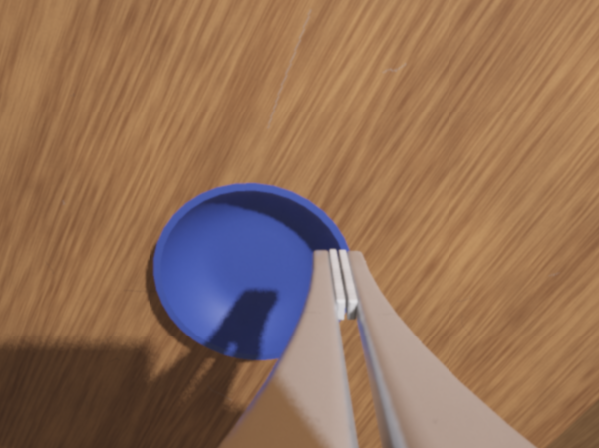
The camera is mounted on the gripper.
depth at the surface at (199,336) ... 18 centimeters
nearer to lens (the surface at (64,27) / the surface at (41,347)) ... The surface at (64,27)
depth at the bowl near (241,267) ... 18 centimeters
